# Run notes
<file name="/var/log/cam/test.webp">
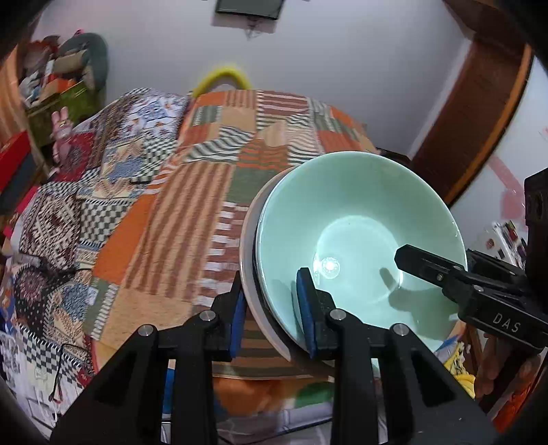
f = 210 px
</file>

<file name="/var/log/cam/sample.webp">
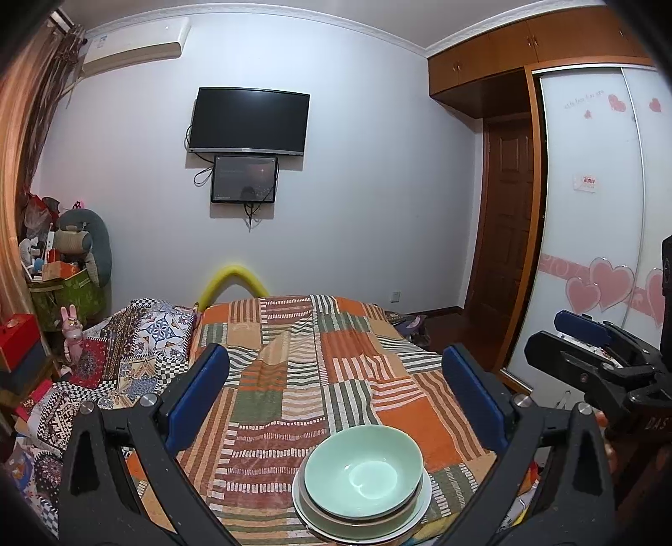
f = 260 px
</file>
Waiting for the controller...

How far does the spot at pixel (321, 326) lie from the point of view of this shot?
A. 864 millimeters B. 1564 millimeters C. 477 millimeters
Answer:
A
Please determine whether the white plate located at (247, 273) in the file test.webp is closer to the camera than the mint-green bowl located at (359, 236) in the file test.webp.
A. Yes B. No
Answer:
A
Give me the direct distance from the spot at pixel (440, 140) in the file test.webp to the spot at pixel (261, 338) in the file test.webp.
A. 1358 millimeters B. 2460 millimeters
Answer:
B
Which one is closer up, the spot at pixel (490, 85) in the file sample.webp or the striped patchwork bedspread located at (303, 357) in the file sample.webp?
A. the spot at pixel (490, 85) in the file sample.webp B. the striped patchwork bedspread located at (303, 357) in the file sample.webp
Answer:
B
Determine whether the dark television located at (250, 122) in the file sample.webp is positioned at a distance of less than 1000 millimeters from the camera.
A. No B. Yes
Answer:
A
